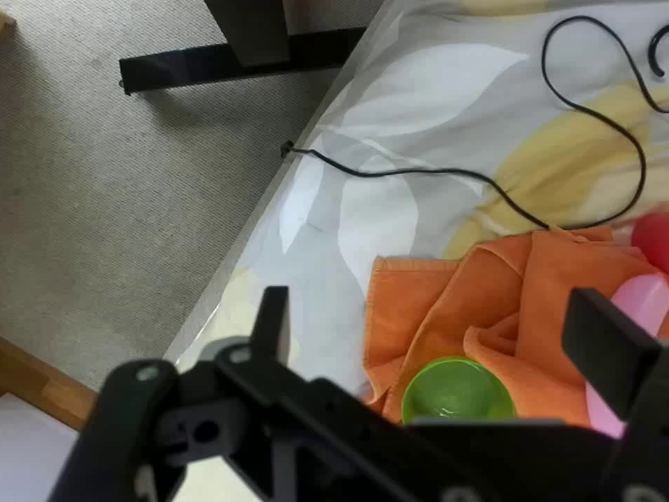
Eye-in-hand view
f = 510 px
Camera distance of the spot at <610, 291>?
A. 1.12 m B. 2.41 m C. 0.52 m D. 5.16 m
C
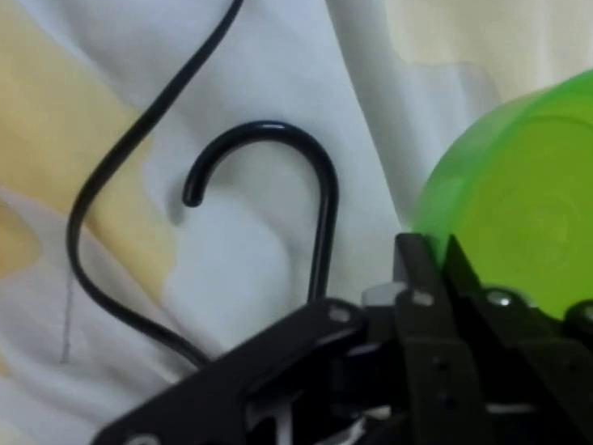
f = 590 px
Camera distance of the spot at <205, 384>?
A. 0.10 m B. 0.17 m
A
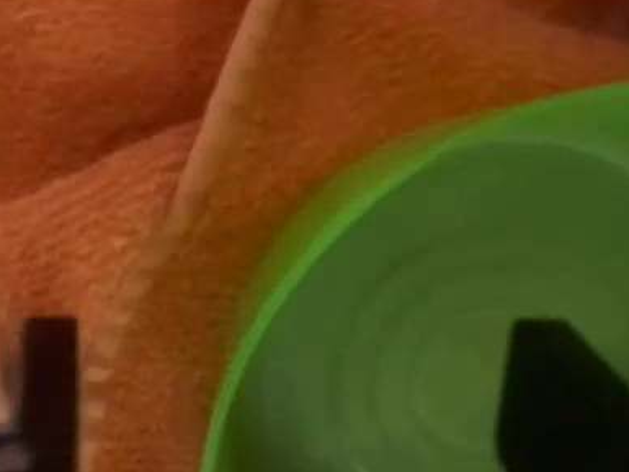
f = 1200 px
Camera distance of the spot at <414, 345>?
A. 0.34 m B. 0.22 m C. 0.14 m D. 0.09 m
B
